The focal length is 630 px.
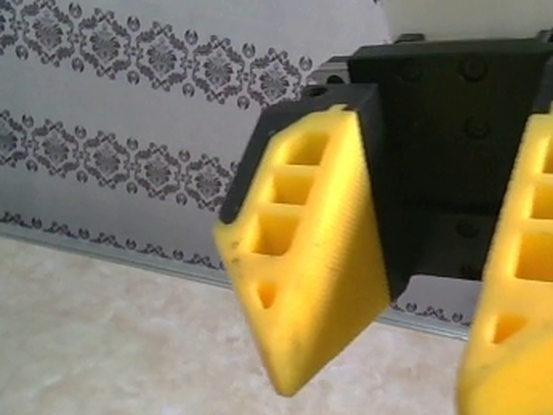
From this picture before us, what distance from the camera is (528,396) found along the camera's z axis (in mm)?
99

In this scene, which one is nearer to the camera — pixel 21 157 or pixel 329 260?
pixel 329 260

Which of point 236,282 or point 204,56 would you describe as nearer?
point 236,282

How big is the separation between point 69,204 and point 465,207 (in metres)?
0.702

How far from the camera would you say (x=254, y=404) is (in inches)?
21.90

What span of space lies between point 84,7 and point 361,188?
61.2 cm

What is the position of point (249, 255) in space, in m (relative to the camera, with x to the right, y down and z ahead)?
(-0.005, 0.010, 0.134)

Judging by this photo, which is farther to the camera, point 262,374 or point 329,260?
point 262,374

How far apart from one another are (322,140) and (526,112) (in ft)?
0.163

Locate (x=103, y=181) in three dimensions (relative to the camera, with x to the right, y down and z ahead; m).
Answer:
(-0.201, -0.028, 0.781)

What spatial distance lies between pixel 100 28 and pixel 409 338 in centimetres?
45.8

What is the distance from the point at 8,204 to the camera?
32.39 inches

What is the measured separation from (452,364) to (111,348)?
0.341 metres

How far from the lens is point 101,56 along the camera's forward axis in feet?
2.333

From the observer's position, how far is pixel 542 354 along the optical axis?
9.6 centimetres

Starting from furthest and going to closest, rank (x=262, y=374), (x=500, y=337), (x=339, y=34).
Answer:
(x=339, y=34)
(x=262, y=374)
(x=500, y=337)

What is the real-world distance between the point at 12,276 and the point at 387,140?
0.596 m

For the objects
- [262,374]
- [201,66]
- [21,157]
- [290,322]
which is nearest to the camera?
[290,322]

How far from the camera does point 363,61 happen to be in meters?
0.162

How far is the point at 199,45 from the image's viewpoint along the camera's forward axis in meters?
0.684

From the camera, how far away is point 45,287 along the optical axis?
2.181 ft

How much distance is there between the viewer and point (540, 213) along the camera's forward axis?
114mm

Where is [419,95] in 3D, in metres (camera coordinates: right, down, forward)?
(0.036, -0.028, 0.160)
